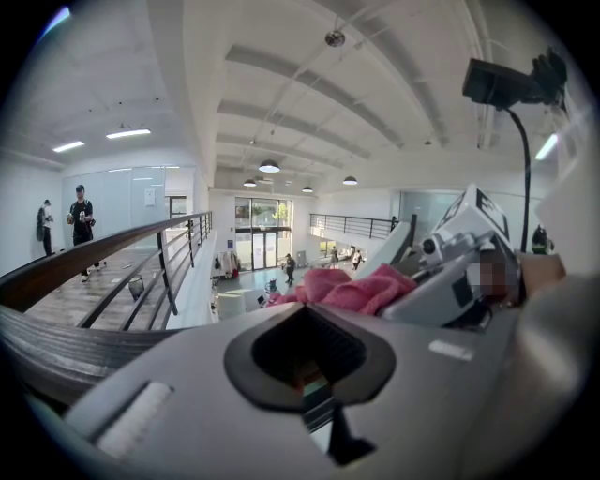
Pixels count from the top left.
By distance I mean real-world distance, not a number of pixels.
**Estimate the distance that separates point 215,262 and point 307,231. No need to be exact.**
Somewhere around 544 centimeters.

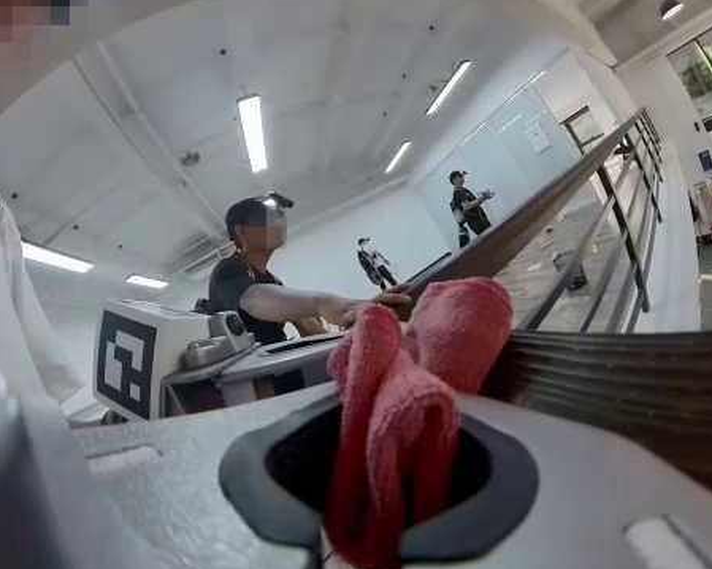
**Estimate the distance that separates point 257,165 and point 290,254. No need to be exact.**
Somewhere around 261 centimeters.

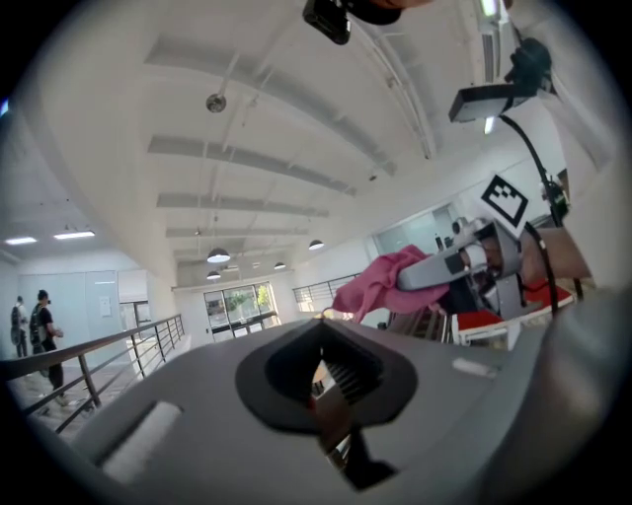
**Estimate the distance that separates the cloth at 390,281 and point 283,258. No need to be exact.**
Somewhere around 772 centimeters.

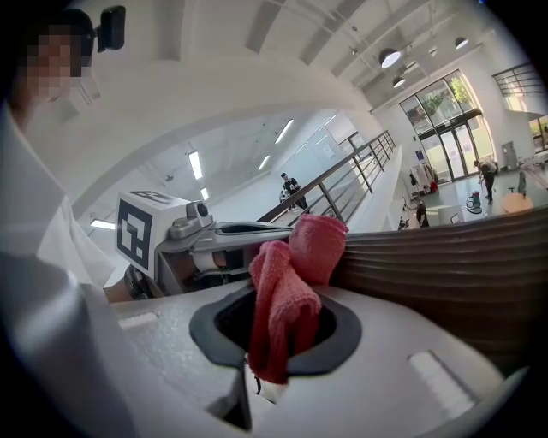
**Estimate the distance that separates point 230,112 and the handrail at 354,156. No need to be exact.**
Somewhere around 219 centimeters.

